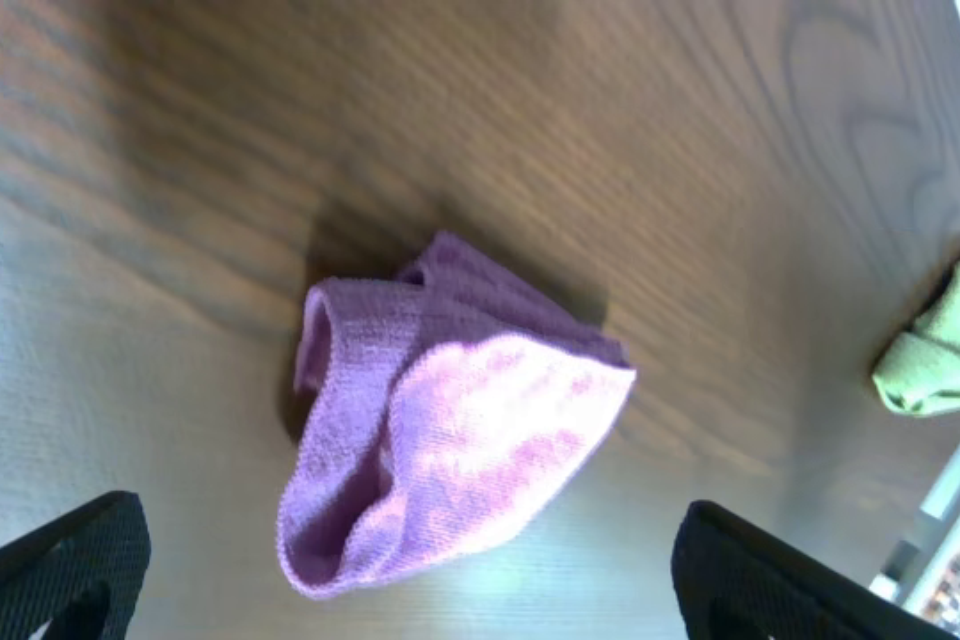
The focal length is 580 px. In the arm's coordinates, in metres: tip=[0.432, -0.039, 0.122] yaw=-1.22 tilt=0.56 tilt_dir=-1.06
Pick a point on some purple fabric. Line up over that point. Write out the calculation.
Purple fabric: pixel (470, 384)
Going straight down, the gripper lands at: (205, 298)
Gap right in the picture ≈ 0.079 m
Gap up in the picture ≈ -0.031 m
Picture right, in the arm's axes = (cos(yaw), sin(yaw)) = (cos(-1.22), sin(-1.22)) = (0.344, -0.939)
Picture up, in the arm's axes = (-sin(yaw), cos(yaw)) = (0.939, 0.344)
Move = gap right * picture right + gap up * picture up = 0.079 * (0.344, -0.939) + (-0.031) * (0.939, 0.344) = (-0.002, -0.085) m
New position = tip + move = (0.432, -0.039) + (-0.002, -0.085) = (0.430, -0.124) m
Length of the move = sqrt((-0.002)^2 + (-0.085)^2) = 0.085 m
Lined up already (within 0.02 m)? 0.085 >= 0.02, so no
